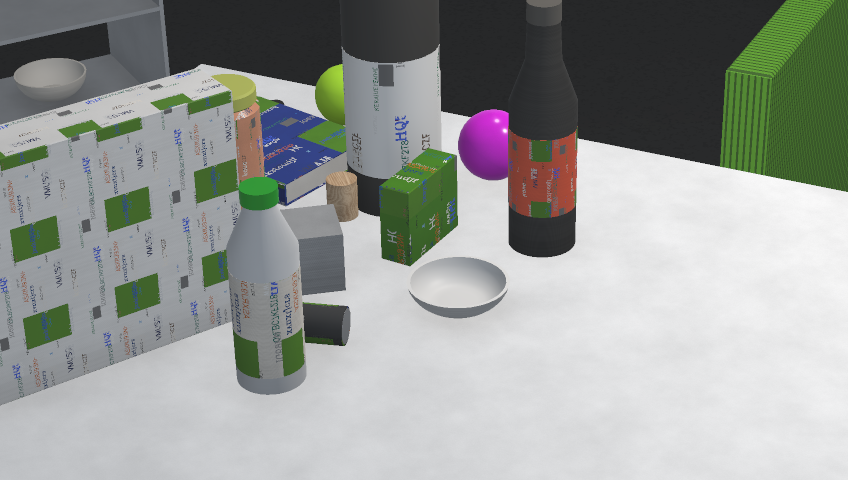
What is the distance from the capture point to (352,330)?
1.60 m

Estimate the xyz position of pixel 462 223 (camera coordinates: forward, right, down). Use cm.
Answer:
(175.5, 3.5, -1.5)

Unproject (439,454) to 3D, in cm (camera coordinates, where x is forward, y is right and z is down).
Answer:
(144.6, 1.2, 16.1)

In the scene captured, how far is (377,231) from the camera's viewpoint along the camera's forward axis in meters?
1.75

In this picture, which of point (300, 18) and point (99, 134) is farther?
point (300, 18)

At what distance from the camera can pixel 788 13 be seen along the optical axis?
273.7 centimetres

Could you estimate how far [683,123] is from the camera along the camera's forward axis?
368.2 centimetres

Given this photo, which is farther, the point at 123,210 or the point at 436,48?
the point at 436,48

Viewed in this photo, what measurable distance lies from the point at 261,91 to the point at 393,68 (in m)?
0.35

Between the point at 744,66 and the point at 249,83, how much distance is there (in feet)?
3.46

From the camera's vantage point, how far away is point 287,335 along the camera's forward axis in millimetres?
1500

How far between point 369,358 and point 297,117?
0.41 m

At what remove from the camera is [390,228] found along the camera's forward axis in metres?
1.68

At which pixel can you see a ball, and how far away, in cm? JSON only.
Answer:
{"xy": [485, 145], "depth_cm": 178.5}

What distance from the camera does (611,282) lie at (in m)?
1.66

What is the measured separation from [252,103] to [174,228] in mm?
203

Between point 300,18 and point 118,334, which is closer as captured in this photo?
point 118,334

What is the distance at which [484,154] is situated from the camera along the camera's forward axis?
1787 mm

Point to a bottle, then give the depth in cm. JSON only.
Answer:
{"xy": [265, 293], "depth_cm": 147.4}
